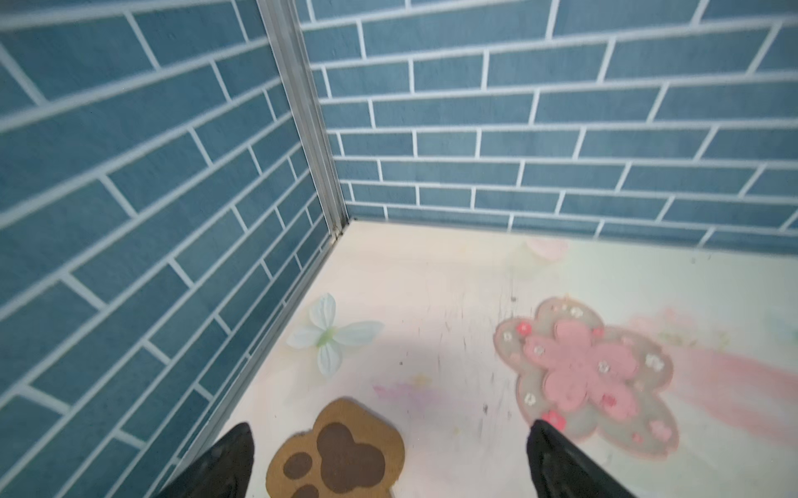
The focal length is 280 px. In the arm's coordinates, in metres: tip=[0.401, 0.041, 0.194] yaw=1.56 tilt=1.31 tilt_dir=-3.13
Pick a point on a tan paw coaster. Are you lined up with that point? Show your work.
Tan paw coaster: pixel (341, 453)
Going straight down, the gripper lands: below the picture
Gap right in the picture ≈ -0.057 m
Gap up in the picture ≈ 0.042 m
Picture right, in the arm's axes = (cos(yaw), sin(yaw)) = (cos(1.56), sin(1.56)) = (0.011, 1.000)
Picture up, in the arm's axes = (-sin(yaw), cos(yaw)) = (-1.000, 0.011)
Move = gap right · picture right + gap up · picture up = -0.057 · (0.011, 1.000) + 0.042 · (-1.000, 0.011) = (-0.043, -0.057) m
Goal = tip + move = (0.401, 0.041) + (-0.043, -0.057) = (0.358, -0.016) m
Distance to move = √((-0.043)² + (-0.057)²) = 0.071 m
Lined up (within 0.02 m)? 0.071 ≥ 0.02, so no
